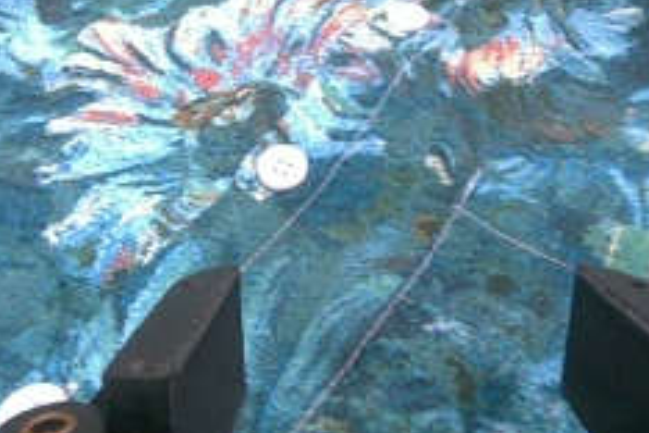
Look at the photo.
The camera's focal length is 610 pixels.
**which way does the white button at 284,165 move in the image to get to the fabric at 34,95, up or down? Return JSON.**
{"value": "up"}

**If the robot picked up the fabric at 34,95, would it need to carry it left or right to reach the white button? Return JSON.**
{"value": "right"}

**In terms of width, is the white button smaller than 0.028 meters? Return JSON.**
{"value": true}

